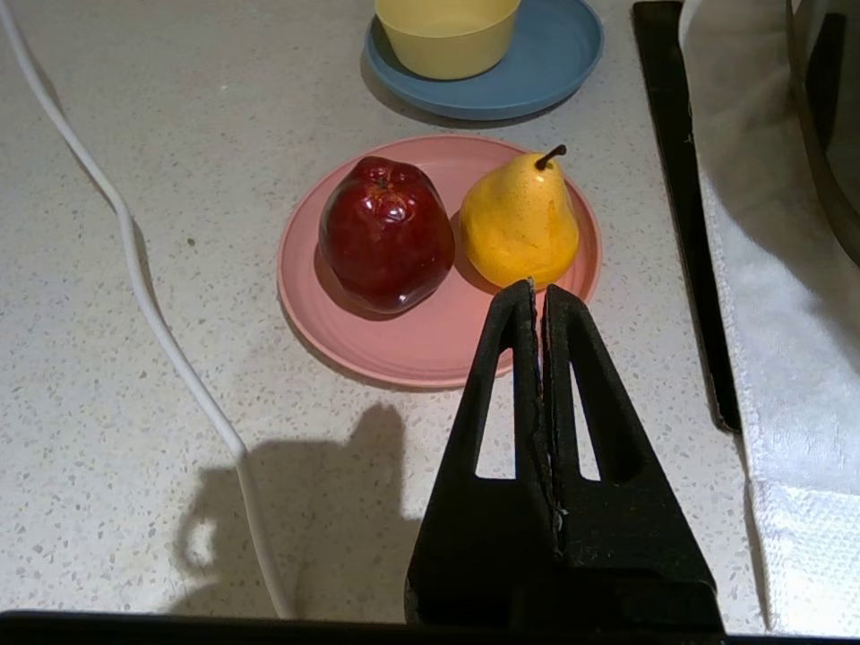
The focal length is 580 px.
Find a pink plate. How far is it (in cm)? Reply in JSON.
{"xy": [411, 350], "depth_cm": 32.4}
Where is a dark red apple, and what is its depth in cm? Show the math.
Position in the image: (387, 234)
Opposite edges: (348, 173), (426, 297)
Span in the image = √((426 − 348)² + (297 − 173)²) = 146 px
Real span ≈ 7.5 cm
Depth = focal length × real span / span in the image = 580 × 7.5 / 146 = 29.8 cm
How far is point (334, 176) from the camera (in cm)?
38.8
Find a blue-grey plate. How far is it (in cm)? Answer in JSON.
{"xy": [542, 70], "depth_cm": 47.2}
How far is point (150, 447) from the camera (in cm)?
29.8
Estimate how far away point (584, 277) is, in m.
0.35
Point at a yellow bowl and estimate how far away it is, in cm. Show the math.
Position in the image: (451, 34)
Opposite edges: (389, 39), (510, 39)
Span in the image = 510 − 389 = 121 px
Real span ≈ 9.6 cm
Depth = focal length × real span / span in the image = 580 × 9.6 / 121 = 46.0 cm
